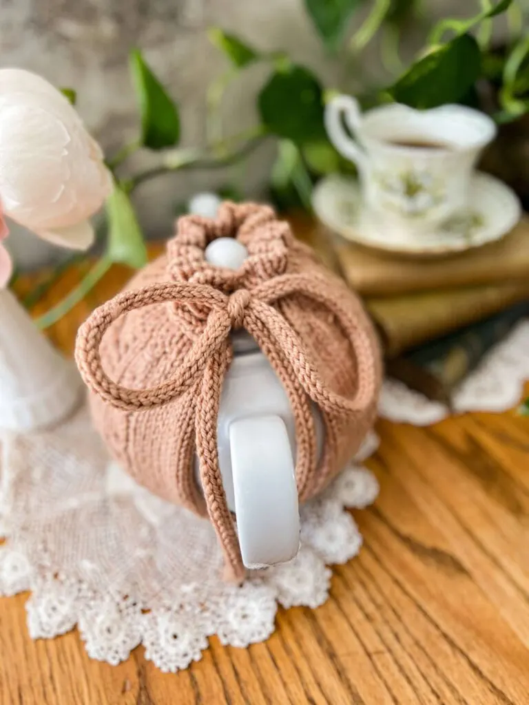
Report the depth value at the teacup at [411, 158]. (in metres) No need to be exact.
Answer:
That's 0.63 m.
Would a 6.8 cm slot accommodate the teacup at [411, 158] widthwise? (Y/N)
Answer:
N
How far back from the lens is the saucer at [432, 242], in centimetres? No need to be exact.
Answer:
65 cm from the camera.
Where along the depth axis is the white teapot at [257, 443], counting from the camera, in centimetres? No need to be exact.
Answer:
Maybe 45 cm.
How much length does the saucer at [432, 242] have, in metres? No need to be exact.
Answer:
Around 0.14 m, longest side.
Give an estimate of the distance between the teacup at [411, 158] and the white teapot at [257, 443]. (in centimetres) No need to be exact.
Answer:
Just about 27 cm.
